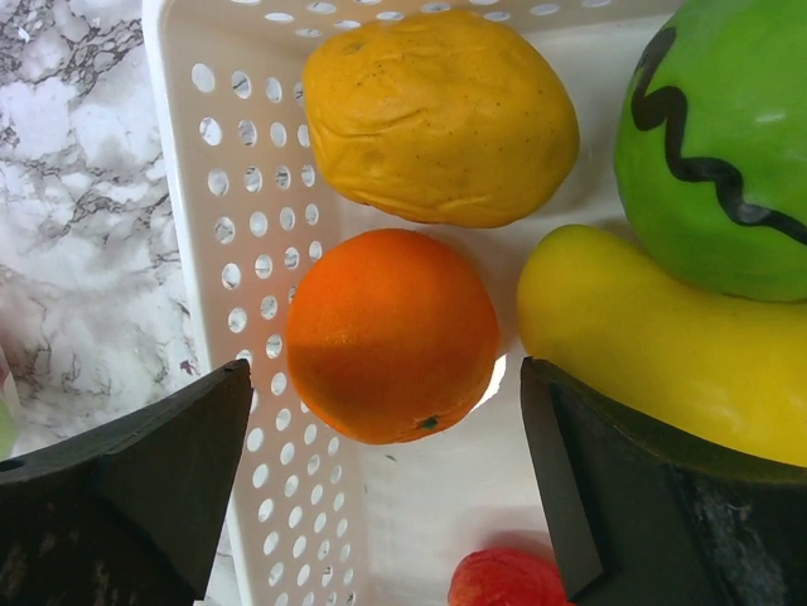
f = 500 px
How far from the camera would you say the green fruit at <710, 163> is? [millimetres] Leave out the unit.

96

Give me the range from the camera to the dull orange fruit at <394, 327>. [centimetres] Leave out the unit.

14.4

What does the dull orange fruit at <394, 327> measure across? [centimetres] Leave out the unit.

7.0

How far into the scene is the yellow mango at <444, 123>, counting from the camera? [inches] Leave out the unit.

5.1

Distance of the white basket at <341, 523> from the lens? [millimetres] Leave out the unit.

237

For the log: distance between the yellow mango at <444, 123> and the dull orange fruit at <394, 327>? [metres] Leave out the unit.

0.058

